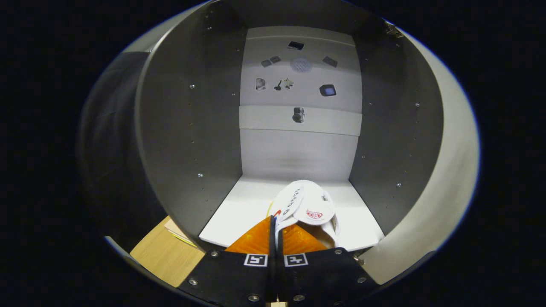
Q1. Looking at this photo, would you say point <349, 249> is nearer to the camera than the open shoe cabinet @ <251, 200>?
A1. yes

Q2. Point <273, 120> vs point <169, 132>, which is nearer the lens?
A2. point <169, 132>

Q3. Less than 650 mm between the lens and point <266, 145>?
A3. yes

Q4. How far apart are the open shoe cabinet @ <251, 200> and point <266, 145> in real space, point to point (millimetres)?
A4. 178 mm

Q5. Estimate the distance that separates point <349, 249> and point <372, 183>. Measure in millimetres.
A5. 187 mm

